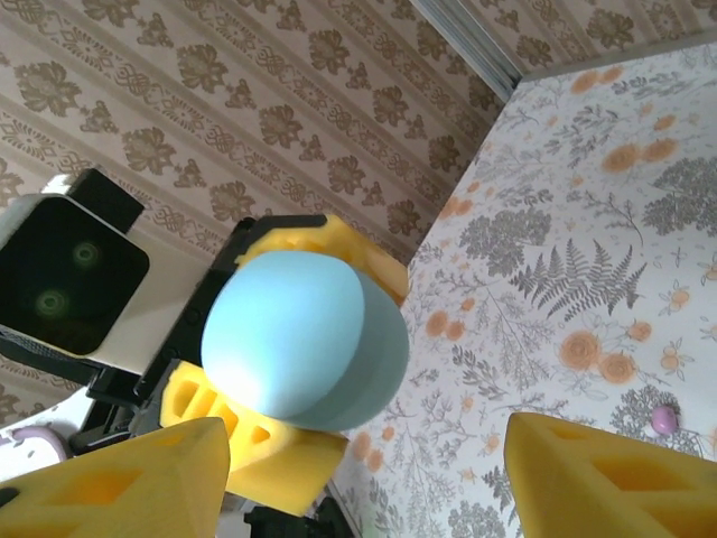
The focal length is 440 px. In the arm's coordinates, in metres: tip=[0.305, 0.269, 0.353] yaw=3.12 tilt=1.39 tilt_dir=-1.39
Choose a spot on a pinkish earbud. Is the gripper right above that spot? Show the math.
Pinkish earbud: at (663, 420)
Going straight down, the gripper lands at: (367, 435)
Error right in the picture ~ -0.009 m, ignoring height (the point only appears right of the landing spot because of the viewpoint)
Error up in the picture ~ 0.131 m
Picture right, in the arm's axes = (cos(yaw), sin(yaw)) = (cos(3.12), sin(3.12)) = (-1.000, 0.022)
Picture up, in the arm's axes = (-sin(yaw), cos(yaw)) = (-0.022, -1.000)
Move = error right * picture right + error up * picture up = -0.009 * (-1.000, 0.022) + 0.131 * (-0.022, -1.000) = (0.006, -0.131) m
Goal = tip + move = (0.305, 0.269) + (0.006, -0.131) = (0.311, 0.138) m
Distance to move = sqrt(0.006**2 + (-0.131)**2) = 0.131 m
Lined up (within 0.02 m)? 0.131 >= 0.02, so no
